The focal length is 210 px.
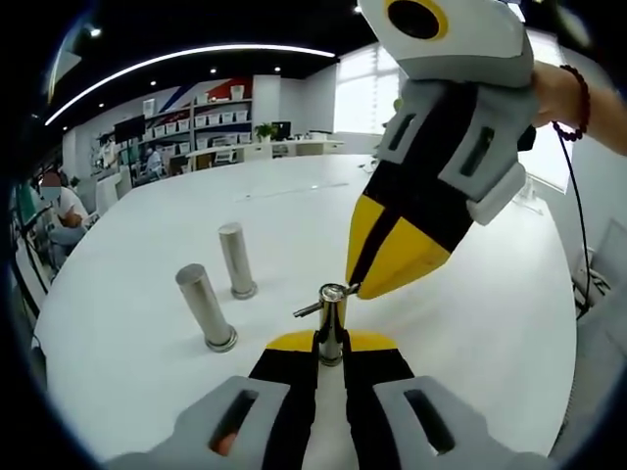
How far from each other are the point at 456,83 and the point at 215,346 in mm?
222

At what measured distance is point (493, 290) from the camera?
17.8 centimetres

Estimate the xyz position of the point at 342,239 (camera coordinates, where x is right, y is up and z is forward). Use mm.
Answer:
(21, -1, 271)

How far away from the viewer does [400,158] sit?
9.4 centimetres

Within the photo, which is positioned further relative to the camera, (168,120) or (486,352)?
(168,120)

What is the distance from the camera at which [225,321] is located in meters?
0.13

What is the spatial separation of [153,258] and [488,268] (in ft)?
1.49

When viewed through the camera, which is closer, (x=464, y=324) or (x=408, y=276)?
(x=408, y=276)

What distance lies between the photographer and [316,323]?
153 mm

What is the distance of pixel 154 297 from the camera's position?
5.99 inches

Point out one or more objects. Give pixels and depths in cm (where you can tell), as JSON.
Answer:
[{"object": "thin silver wire cotter pin", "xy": [312, 307]}, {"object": "short upright silver metal pin", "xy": [330, 323], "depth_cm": 10.2}]

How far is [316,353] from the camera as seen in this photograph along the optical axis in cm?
8.7

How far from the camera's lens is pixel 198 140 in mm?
3849

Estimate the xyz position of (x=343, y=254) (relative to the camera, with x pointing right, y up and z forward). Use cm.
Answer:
(2.0, -1.8, 24.2)

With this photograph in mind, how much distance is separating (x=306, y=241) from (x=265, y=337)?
14.6 centimetres

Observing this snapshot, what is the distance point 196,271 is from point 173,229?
0.851ft

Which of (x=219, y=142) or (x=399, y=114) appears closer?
(x=399, y=114)

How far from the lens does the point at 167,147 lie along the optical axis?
3.45 meters
